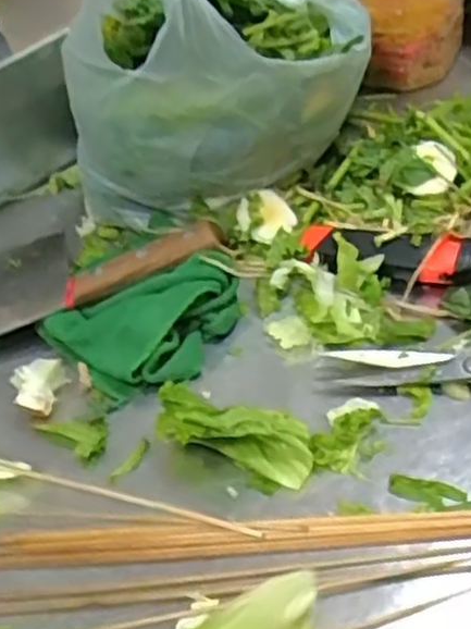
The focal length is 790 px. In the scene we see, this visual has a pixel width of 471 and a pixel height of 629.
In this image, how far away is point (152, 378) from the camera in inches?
22.19

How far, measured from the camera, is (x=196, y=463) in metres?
0.522

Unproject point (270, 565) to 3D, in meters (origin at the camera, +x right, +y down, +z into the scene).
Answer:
(0.020, 0.141, 0.444)

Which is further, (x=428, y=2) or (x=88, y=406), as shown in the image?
(x=428, y=2)

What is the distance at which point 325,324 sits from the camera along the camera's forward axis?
21.84 inches

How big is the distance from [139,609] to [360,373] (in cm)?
20.1

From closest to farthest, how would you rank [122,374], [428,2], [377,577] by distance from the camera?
[377,577], [122,374], [428,2]

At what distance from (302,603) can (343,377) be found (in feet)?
0.778

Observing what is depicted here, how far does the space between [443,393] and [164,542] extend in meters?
0.197

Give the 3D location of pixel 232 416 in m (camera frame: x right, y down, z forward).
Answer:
(-0.001, 0.063, 0.487)

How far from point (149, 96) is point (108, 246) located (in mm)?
155

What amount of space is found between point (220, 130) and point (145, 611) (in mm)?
346

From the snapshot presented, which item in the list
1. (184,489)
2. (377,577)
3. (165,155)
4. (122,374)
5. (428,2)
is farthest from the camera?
(428,2)

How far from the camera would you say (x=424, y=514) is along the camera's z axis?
0.442m

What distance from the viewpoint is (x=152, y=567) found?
0.464 metres

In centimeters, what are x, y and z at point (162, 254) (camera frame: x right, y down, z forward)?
(-5.4, -4.6, 60.5)

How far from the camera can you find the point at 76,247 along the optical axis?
2.255 ft

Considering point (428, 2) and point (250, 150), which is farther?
point (428, 2)

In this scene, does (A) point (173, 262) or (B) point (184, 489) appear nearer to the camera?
(B) point (184, 489)

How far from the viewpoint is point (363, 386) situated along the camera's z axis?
20.35 inches

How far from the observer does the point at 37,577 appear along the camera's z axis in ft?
1.570

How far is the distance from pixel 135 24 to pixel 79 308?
22.3 centimetres

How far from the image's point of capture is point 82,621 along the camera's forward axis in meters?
0.454
